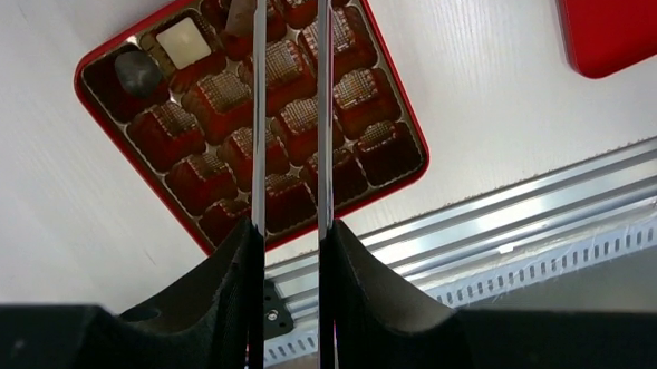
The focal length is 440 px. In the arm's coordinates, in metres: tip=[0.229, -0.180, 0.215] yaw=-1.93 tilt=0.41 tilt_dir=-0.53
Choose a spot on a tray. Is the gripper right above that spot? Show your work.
Tray: at (300, 115)
Where the gripper would land: (273, 78)
Gap right in the image ≈ 0.019 m
Gap up in the image ≈ -0.023 m
Image right, in the arm's axes = (cos(yaw), sin(yaw)) = (cos(-1.93), sin(-1.93)) = (-0.352, -0.936)
Image up, in the arm's axes = (-sin(yaw), cos(yaw)) = (0.936, -0.352)
Move = gap right · image right + gap up · image up = 0.019 · (-0.352, -0.936) + (-0.023) · (0.936, -0.352) = (-0.028, -0.010) m
New position = tip + move = (0.229, -0.180) + (-0.028, -0.010) = (0.201, -0.190) m
Distance to move = √((-0.028)² + (-0.010)²) = 0.030 m
Lined up (within 0.02 m)? 0.030 ≥ 0.02, so no
